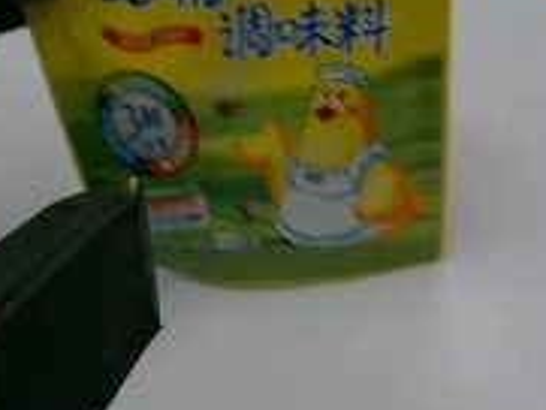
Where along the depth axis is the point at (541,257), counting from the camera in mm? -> Approximately 277 mm
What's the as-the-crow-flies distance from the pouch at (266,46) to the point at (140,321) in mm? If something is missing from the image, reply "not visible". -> Approximately 158 mm
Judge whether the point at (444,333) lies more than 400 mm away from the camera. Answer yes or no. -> No
